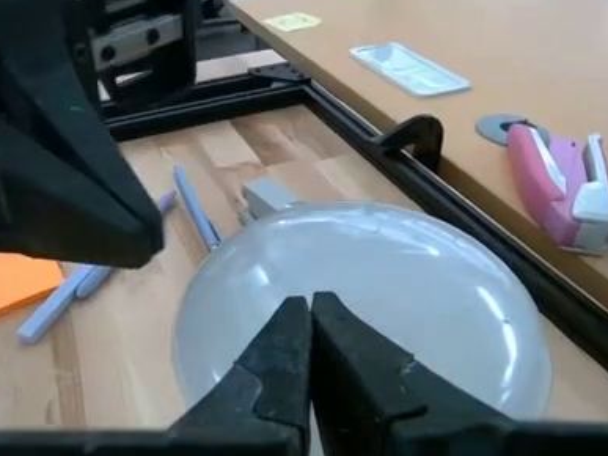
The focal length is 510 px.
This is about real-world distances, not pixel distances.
From the point at (128,242) to the point at (247,220) it is thirty-one centimetres.
The camera is separated from the point at (118,343) by thirty-two centimetres.
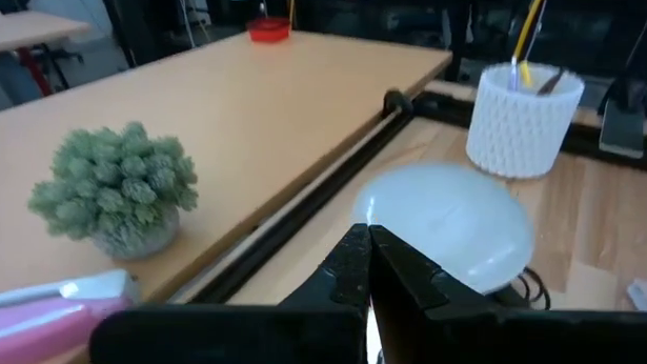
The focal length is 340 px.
From the point at (62,59) to the point at (369,8) it is two hundred eighty-eight centimetres.
The camera is separated from the point at (410,204) by twenty centimetres.
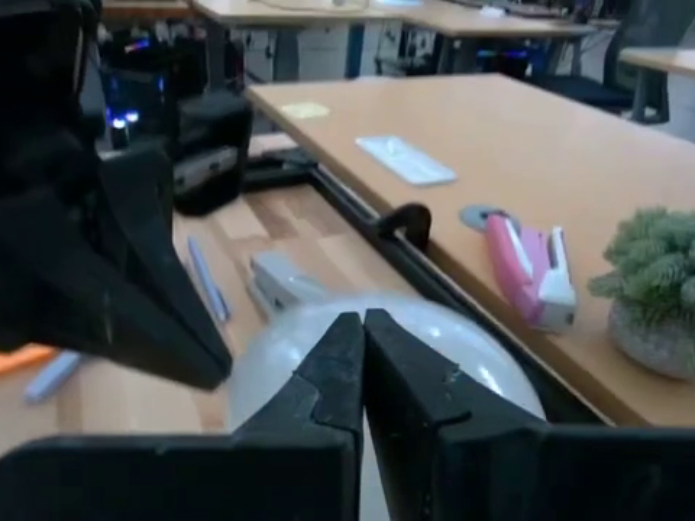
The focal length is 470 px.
From the point at (549,96) to the point at (575,171) it is forty-nine centimetres.
The camera is separated from the point at (553,171) by seventy-six centimetres.
